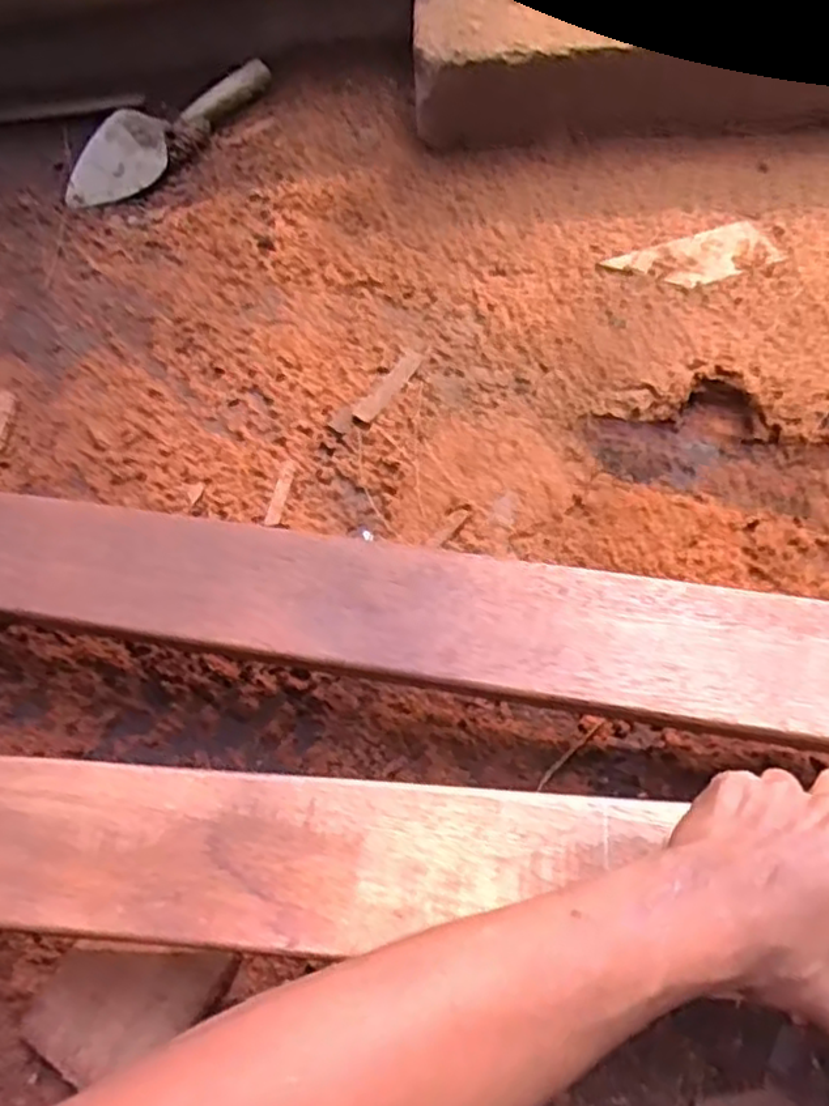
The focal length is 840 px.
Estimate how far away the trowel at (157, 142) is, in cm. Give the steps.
Endpoints: (74, 209), (255, 58)
Physical span ≈ 25.3 cm
Span in the image = √((255 − 74)² + (209 − 58)²) = 236 px
Depth = focal length × physical span / span in the image = 840 × 25.3 / 236 = 90.1 cm
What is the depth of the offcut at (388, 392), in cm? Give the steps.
Endpoints: (421, 353), (356, 420)
Physical span ≈ 7.9 cm
Span in the image = √((421 − 356)² + (420 − 353)²) = 93 px
Depth = focal length × physical span / span in the image = 840 × 7.9 / 93 = 71.4 cm
